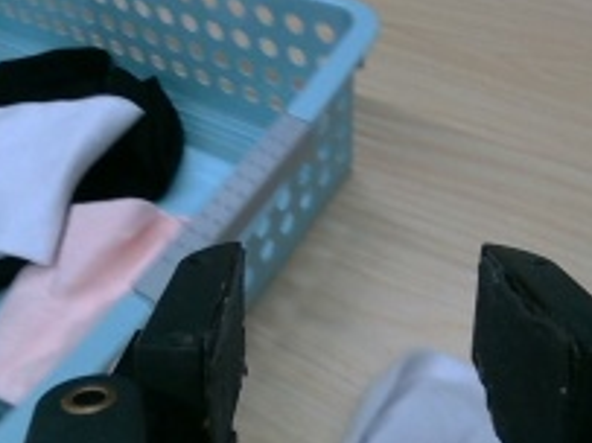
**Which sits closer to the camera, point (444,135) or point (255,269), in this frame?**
point (255,269)

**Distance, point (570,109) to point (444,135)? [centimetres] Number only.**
6.5

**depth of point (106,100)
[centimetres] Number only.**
29.2

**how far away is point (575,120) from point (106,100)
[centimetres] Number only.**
22.4

